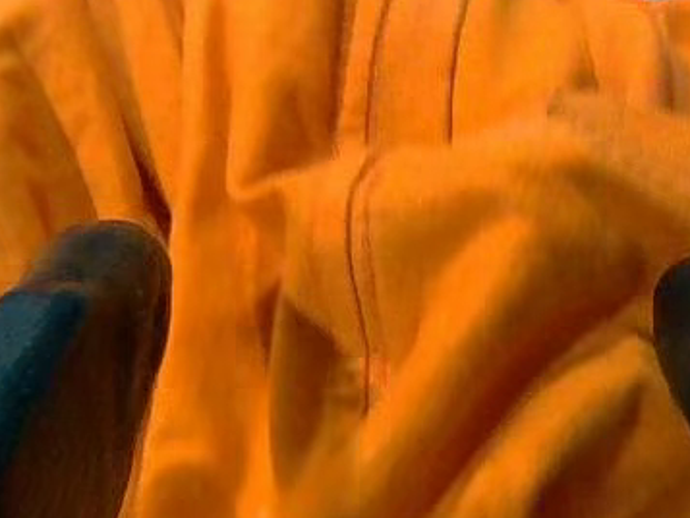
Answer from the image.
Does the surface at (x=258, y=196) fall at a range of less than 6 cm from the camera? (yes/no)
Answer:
no
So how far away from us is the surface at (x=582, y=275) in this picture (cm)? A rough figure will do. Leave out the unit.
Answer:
10
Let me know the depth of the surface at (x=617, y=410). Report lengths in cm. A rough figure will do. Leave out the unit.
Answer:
10
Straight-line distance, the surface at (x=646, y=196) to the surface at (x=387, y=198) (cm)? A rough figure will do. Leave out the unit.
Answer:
3
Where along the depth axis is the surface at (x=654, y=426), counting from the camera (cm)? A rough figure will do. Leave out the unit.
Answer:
10
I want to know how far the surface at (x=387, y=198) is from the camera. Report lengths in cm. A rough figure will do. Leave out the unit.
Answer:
10
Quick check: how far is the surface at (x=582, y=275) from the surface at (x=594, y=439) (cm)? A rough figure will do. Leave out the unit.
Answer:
2
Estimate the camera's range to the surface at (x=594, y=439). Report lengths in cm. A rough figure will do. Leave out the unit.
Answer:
10
